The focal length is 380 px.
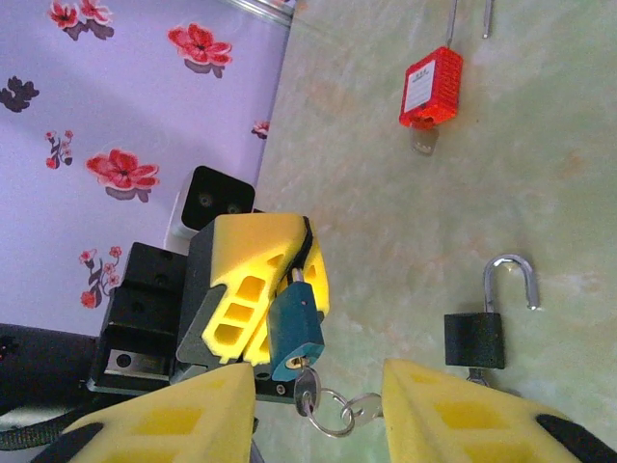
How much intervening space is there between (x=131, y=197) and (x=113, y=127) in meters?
0.124

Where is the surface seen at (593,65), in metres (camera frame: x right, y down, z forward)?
(0.136, -0.081, 0.180)

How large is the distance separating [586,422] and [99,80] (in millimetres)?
763

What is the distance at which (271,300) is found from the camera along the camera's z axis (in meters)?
0.147

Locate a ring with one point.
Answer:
[333, 413]

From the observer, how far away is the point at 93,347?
8.49 inches

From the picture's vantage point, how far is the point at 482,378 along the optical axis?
0.193 metres

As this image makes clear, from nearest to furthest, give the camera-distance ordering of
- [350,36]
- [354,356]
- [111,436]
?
[111,436], [354,356], [350,36]

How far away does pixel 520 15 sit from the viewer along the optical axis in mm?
224

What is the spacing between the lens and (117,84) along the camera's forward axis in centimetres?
65.2

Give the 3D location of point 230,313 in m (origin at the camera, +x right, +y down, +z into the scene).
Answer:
(-0.031, 0.032, 0.146)

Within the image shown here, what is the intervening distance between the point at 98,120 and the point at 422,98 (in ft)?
1.959

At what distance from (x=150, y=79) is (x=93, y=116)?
11.9cm

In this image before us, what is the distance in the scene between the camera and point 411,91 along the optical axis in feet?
0.897

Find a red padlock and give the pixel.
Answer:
(431, 86)

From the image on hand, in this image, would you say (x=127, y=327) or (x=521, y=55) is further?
(x=521, y=55)

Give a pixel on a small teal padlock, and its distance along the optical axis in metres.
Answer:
(294, 333), 0.121 metres

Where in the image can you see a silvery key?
(308, 389)

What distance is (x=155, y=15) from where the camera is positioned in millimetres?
671

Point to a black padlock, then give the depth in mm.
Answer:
(474, 338), 195 mm

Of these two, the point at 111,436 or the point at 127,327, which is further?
the point at 127,327

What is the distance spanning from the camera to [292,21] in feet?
2.247
